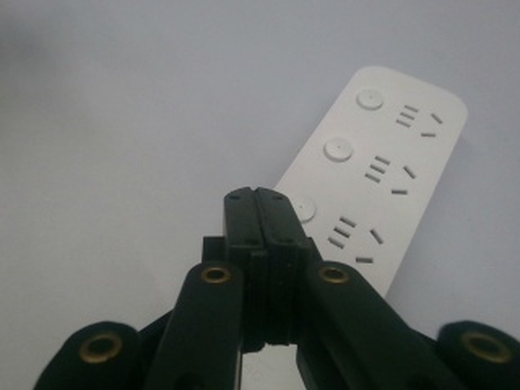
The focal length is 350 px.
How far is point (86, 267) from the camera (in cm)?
19.3
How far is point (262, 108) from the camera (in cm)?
24.6
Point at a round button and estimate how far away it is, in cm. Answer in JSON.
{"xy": [369, 99], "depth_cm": 20.2}
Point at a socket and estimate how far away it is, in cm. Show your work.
Location: (358, 182)
Opposite edges: (306, 143), (427, 199)
Apparent size = sqrt((427 - 306)^2 + (199 - 143)^2) = 133 px
True size: about 6.5 cm
Distance from the camera = focal length * true size / apparent size = 350 * 6.5 / 133 = 17.1 cm
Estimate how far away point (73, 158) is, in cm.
23.0
